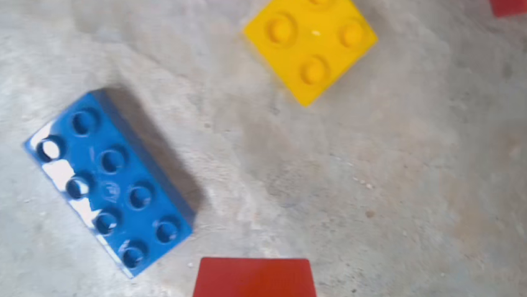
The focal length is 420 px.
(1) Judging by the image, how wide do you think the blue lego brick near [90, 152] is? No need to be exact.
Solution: The blue lego brick near [90, 152]: about 0.03 meters.
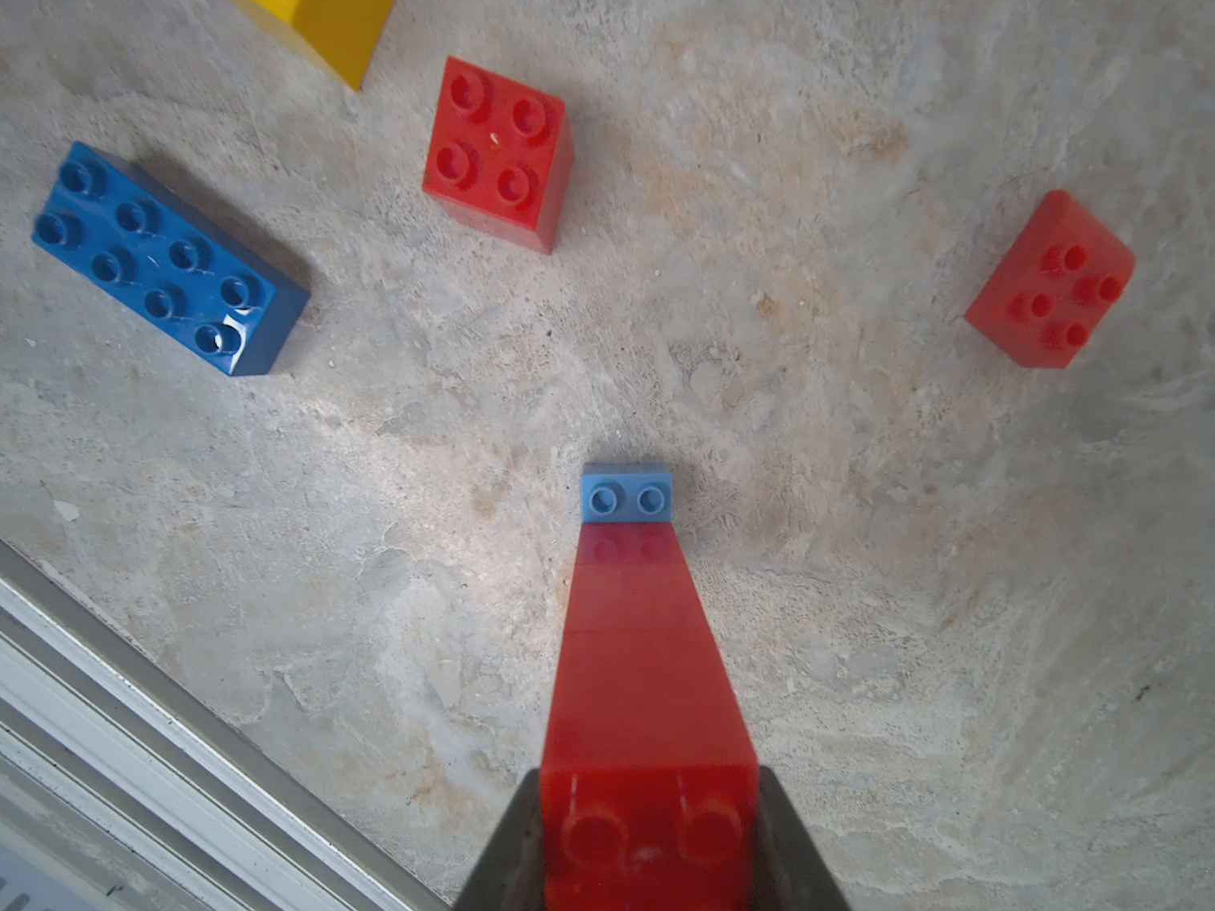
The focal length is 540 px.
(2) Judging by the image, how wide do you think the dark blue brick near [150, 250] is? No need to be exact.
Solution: The dark blue brick near [150, 250]: about 0.03 meters.
